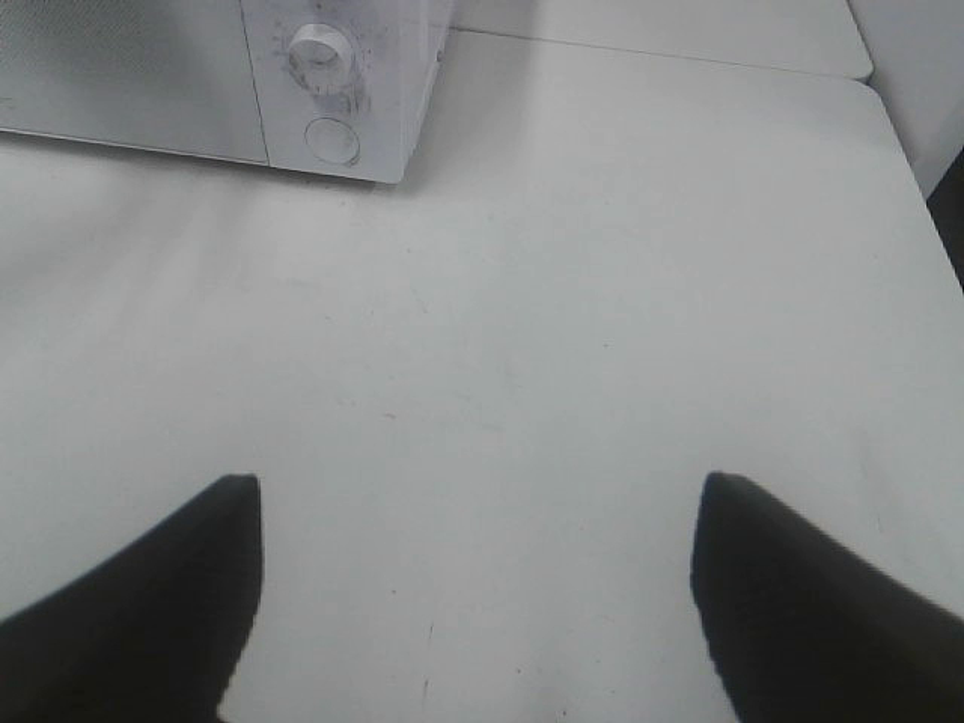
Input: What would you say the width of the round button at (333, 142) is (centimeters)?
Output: 3.5 cm.
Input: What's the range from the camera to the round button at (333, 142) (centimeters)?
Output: 49.6 cm.
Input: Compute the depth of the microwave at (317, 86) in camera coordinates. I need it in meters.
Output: 0.446 m.
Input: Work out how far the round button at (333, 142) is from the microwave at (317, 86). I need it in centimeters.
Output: 5.4 cm.
